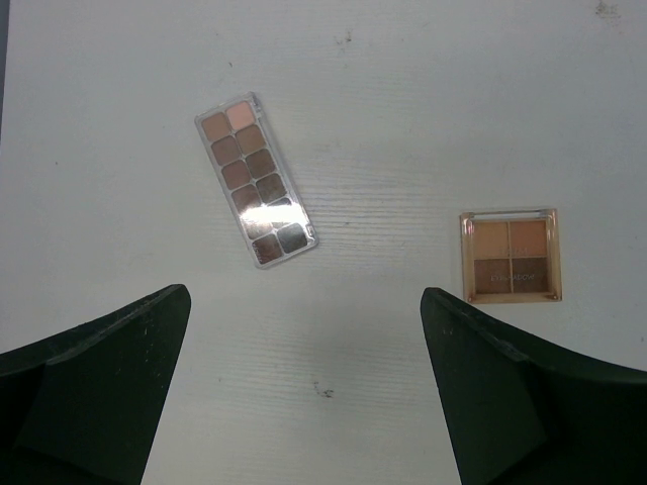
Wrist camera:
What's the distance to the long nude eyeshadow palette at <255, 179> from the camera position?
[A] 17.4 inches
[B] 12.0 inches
[B] 12.0 inches
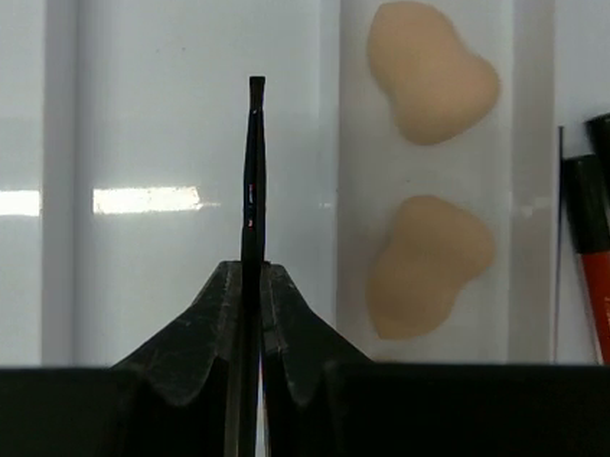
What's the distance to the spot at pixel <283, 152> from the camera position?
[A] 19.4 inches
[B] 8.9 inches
[B] 8.9 inches
